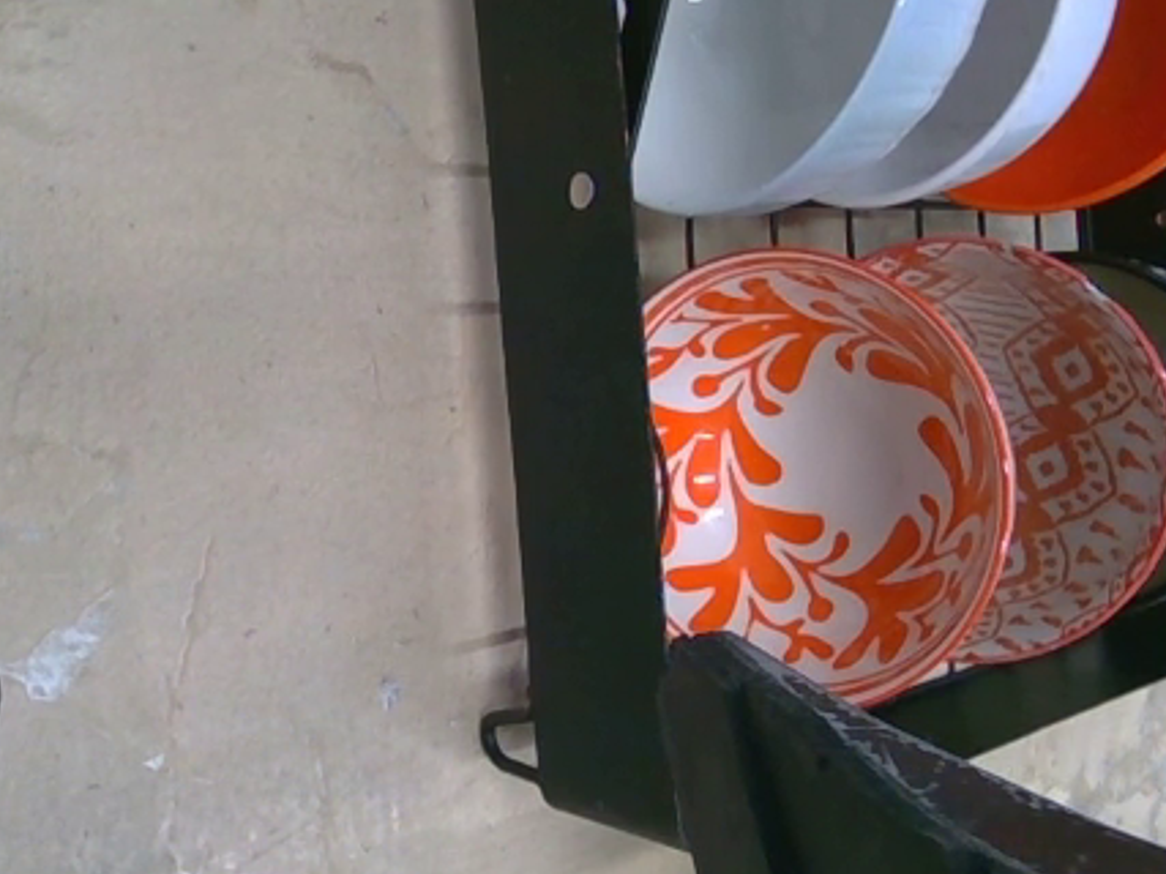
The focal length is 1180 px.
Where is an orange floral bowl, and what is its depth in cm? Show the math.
Pixel: (1063, 353)
Endpoints: (1003, 244), (1090, 631)
Size in pixels = sqrt((1090 - 1003)**2 + (631 - 244)**2) = 397 px
Physical size ~ 10.3 cm
Distance = focal length * physical size / size in pixels = 1180 * 10.3 / 397 = 30.6 cm
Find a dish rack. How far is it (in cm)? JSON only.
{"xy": [591, 252], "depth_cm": 26.6}
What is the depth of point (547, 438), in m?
0.286
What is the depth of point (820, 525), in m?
0.322
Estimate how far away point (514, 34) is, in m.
0.286
